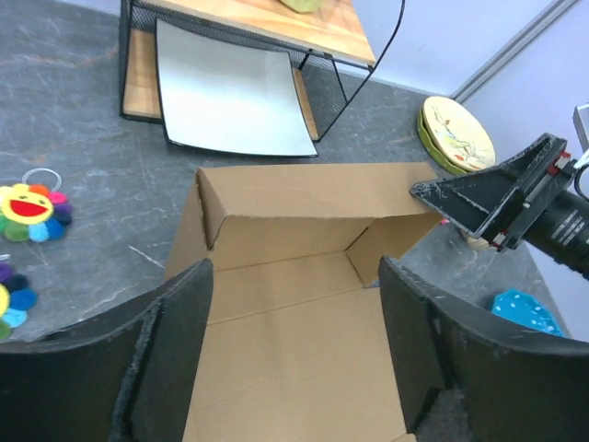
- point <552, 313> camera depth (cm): 68.2
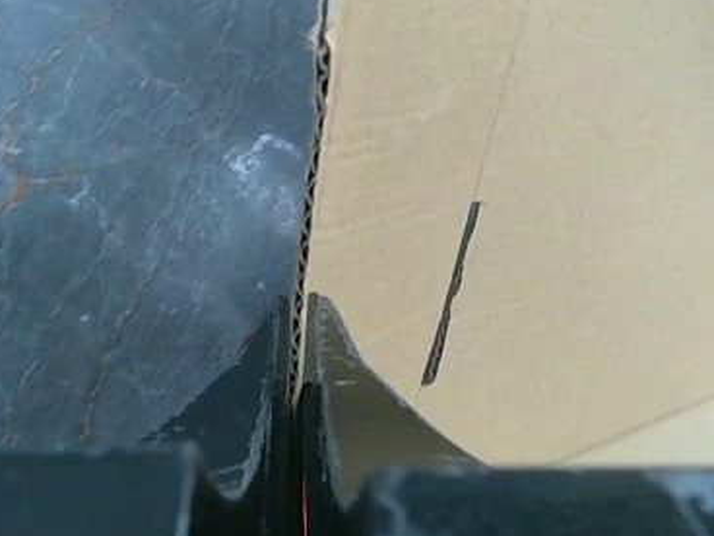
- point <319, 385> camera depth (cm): 10.0
